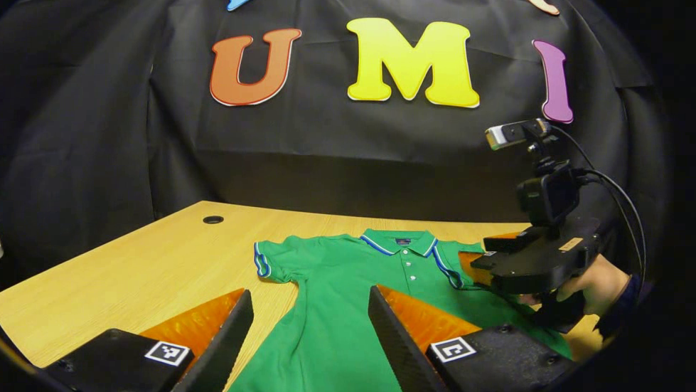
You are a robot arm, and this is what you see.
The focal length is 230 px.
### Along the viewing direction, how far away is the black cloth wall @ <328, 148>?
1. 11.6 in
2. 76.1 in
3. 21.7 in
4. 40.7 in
3

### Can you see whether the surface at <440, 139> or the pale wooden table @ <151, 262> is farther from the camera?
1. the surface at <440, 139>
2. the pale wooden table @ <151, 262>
1

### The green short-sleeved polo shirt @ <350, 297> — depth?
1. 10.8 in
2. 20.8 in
1

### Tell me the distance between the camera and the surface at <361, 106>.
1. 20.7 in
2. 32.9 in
1

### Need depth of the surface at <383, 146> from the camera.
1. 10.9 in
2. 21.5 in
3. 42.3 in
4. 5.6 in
2

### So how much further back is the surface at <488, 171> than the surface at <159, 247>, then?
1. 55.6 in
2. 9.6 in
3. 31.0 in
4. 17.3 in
2

